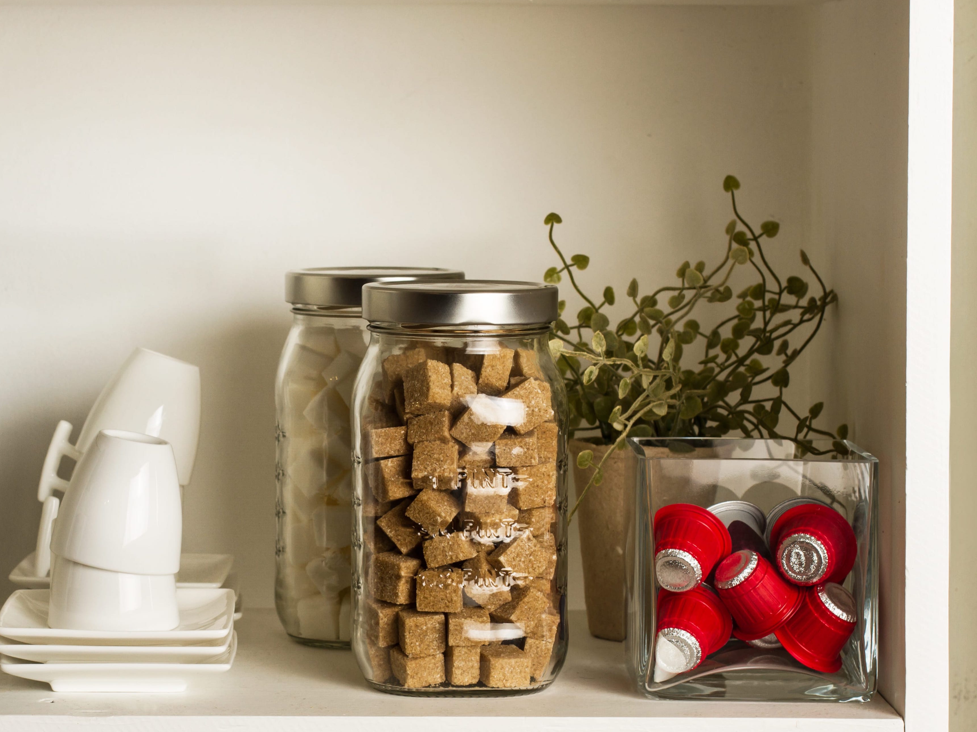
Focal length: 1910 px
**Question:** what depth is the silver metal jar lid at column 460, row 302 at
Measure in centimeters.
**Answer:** 81.0 cm

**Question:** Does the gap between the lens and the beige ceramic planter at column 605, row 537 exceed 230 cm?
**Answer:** no

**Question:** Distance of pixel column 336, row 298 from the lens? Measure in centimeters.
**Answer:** 90.3 cm

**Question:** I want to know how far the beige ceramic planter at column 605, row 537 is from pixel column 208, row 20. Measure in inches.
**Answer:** 13.2 in

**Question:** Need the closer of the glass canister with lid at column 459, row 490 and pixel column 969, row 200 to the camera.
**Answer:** the glass canister with lid at column 459, row 490

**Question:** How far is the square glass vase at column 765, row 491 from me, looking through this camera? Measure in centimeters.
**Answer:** 84.2 cm

